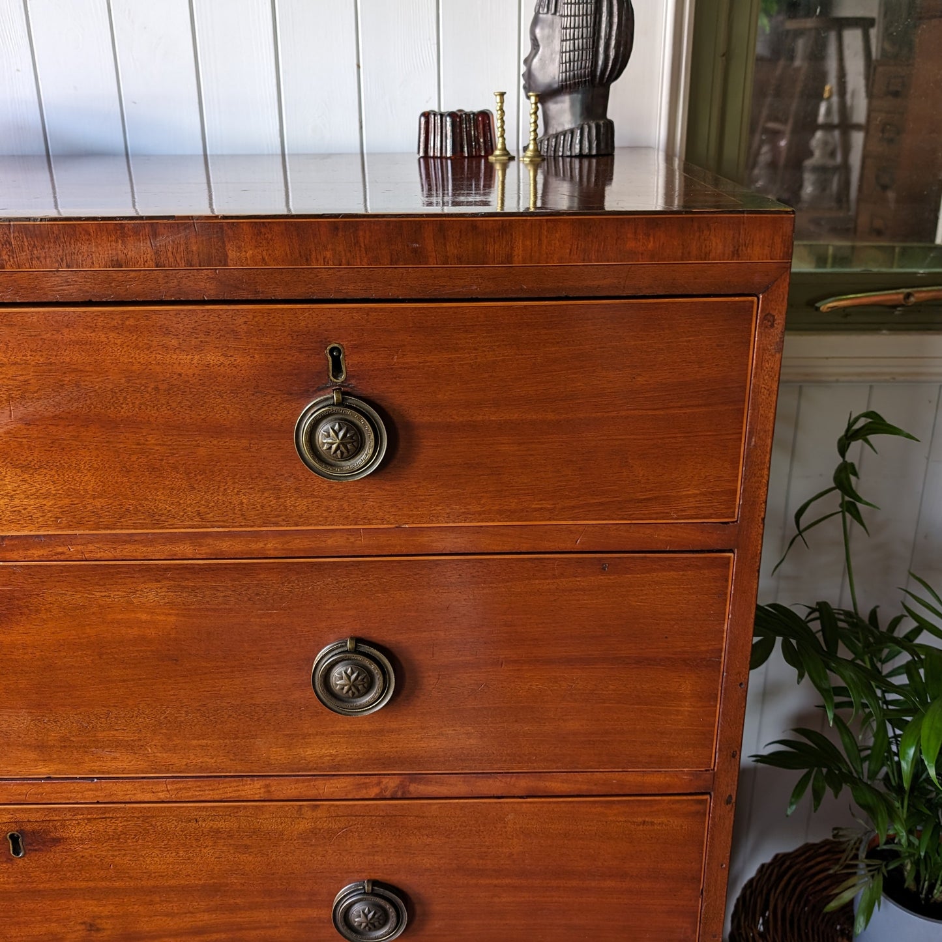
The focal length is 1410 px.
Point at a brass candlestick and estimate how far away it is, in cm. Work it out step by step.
Position in the image: (500, 137)
Opposite edges: (499, 91), (500, 162)
Apparent size = √((500 - 499)² + (162 - 91)²) = 71 px
Physical size ≈ 6.3 cm
Depth = focal length · physical size / apparent size = 1410 · 6.3 / 71 = 125.1 cm
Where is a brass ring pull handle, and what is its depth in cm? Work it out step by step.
Position in the image: (340, 437)
Opposite edges: (298, 420), (382, 455)
Apparent size = √((382 - 298)² + (455 - 420)²) = 91 px
Physical size ≈ 6.6 cm
Depth = focal length · physical size / apparent size = 1410 · 6.6 / 91 = 102.3 cm
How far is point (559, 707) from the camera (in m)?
1.099
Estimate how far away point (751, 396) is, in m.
1.015
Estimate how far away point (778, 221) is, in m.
0.976
